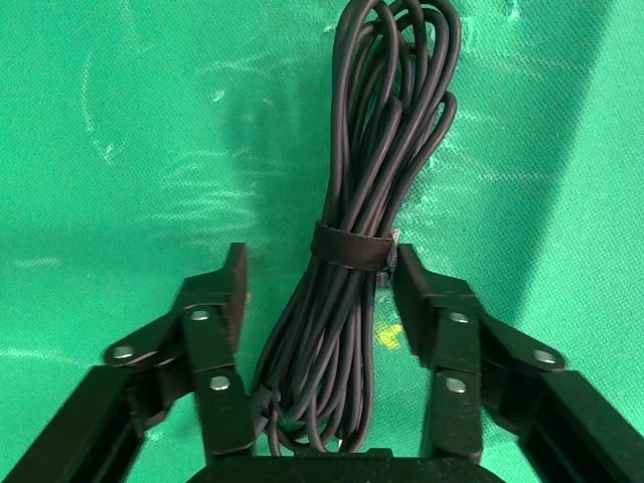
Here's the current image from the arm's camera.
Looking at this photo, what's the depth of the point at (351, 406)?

I'd say 6.3in.

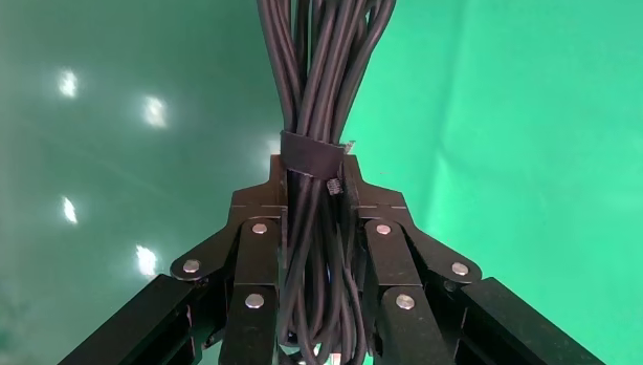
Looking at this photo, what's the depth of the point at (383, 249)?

I'd say 4.5in.

